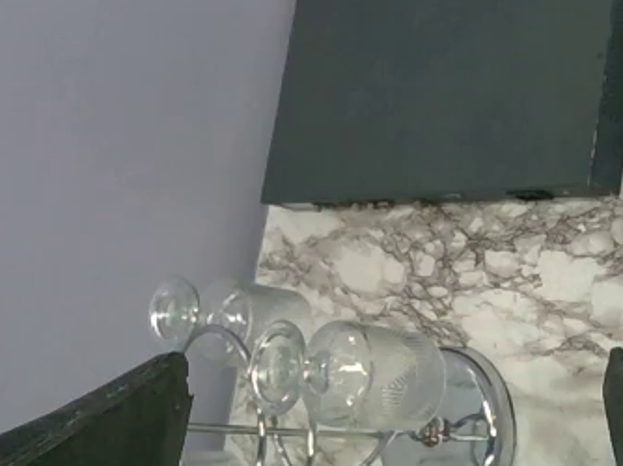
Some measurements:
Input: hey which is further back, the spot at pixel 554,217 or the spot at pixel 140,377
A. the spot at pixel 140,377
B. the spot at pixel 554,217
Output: B.
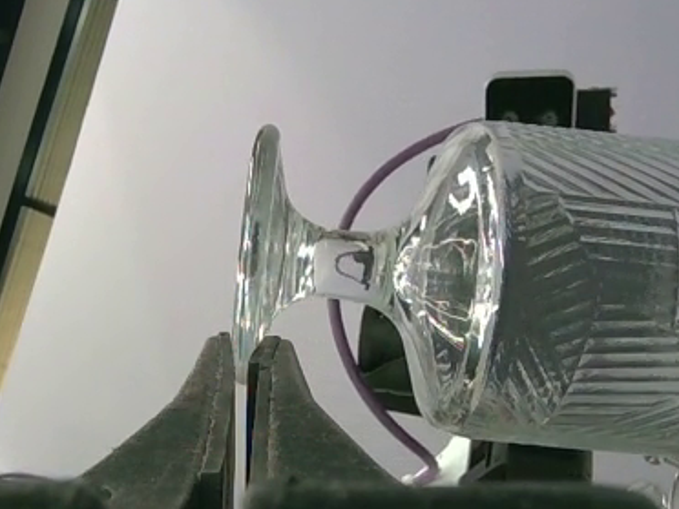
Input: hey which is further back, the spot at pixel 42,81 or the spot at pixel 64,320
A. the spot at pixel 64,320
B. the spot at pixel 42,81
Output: B.
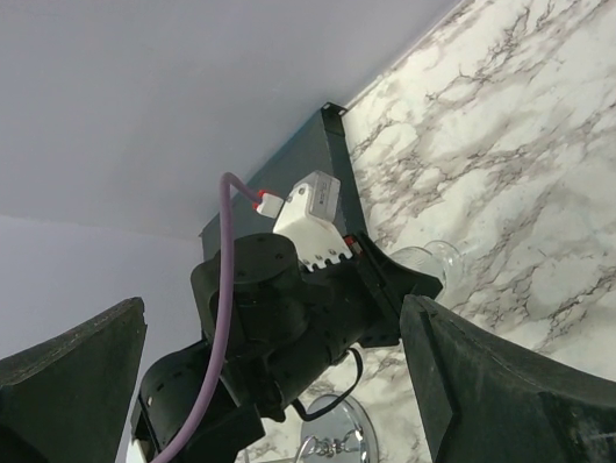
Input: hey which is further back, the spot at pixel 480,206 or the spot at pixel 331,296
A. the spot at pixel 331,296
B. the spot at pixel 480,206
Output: B.
